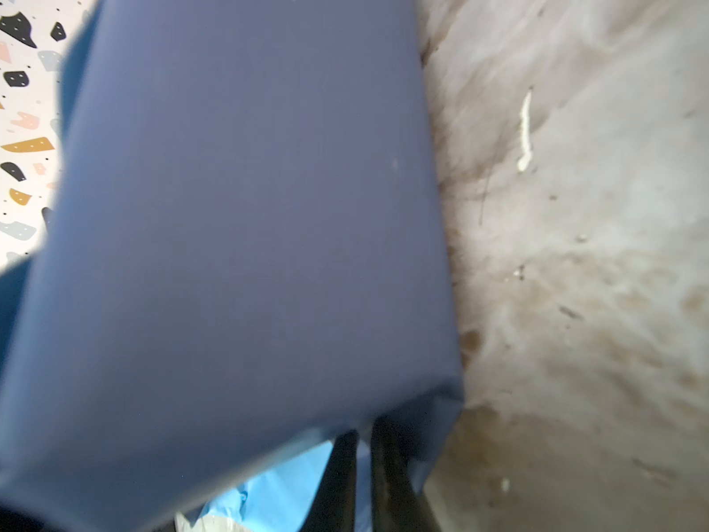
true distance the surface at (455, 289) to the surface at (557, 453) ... 0.039 m
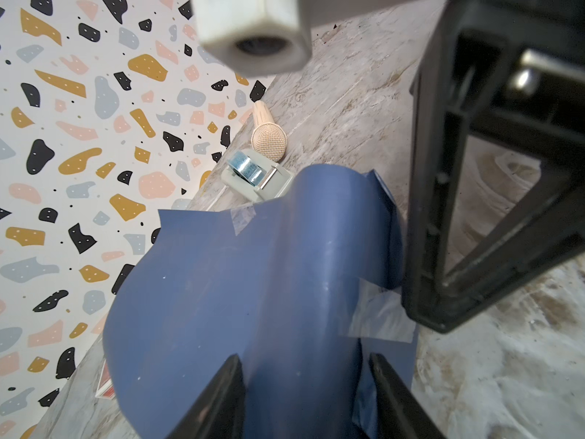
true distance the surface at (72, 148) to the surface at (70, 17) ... 0.192 m
